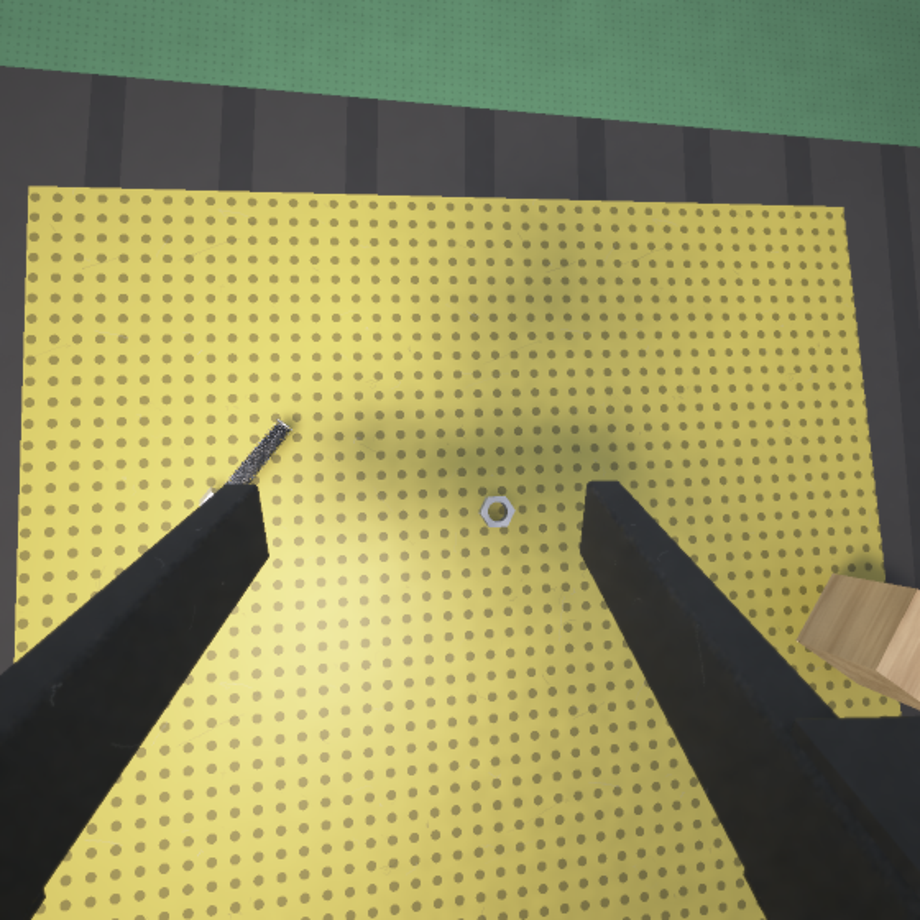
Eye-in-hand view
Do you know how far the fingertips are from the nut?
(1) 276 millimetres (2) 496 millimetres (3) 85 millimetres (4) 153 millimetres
3
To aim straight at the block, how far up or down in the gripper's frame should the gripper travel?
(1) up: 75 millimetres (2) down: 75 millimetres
2
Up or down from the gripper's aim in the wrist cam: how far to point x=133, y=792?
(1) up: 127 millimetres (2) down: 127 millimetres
2
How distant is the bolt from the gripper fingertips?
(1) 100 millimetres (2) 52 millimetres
1
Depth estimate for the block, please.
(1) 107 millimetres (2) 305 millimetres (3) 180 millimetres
3
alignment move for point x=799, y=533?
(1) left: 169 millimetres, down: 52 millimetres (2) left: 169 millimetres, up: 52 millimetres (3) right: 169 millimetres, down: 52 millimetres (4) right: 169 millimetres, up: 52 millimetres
3
